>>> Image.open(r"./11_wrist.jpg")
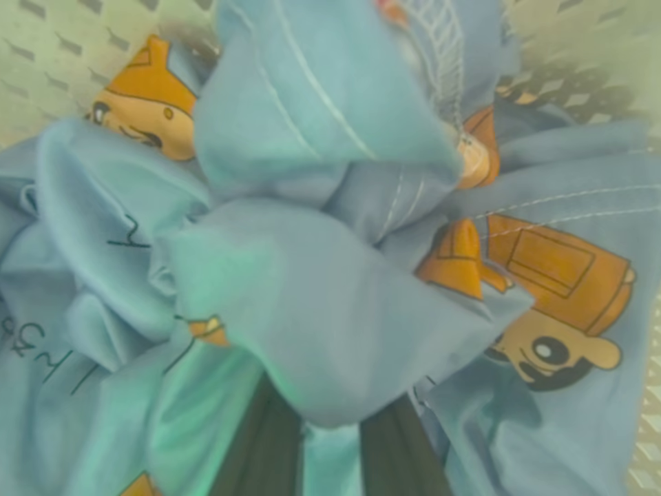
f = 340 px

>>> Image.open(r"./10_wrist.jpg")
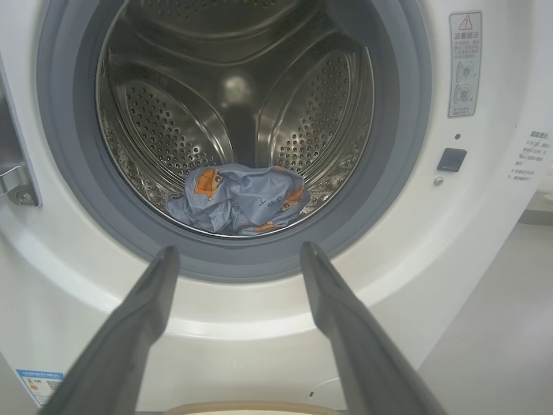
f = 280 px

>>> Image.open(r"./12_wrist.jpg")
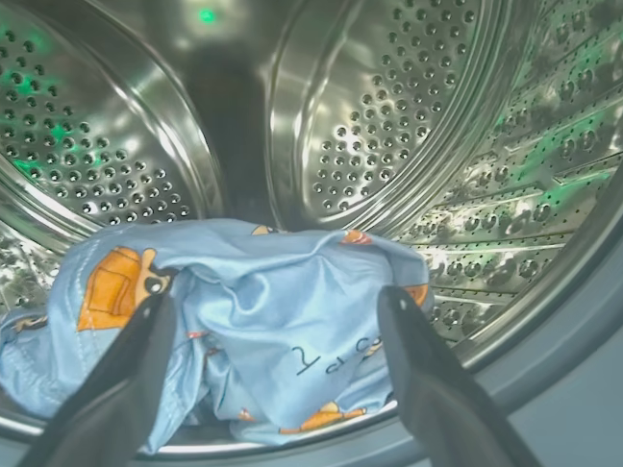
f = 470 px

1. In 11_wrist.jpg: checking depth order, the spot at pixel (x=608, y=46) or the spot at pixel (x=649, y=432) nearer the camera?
the spot at pixel (x=608, y=46)
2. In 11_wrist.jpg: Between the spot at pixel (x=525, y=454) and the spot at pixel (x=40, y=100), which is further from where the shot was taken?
The spot at pixel (x=40, y=100), by depth.
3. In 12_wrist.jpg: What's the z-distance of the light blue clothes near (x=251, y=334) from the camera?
Roughly 18 centimetres from the viewpoint.
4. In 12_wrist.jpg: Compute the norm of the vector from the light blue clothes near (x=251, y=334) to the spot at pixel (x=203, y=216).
approx 28 centimetres
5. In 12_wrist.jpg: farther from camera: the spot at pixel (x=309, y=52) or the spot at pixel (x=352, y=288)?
The farther one is the spot at pixel (x=309, y=52).
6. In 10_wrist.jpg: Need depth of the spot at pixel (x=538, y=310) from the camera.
The depth is 87 centimetres.
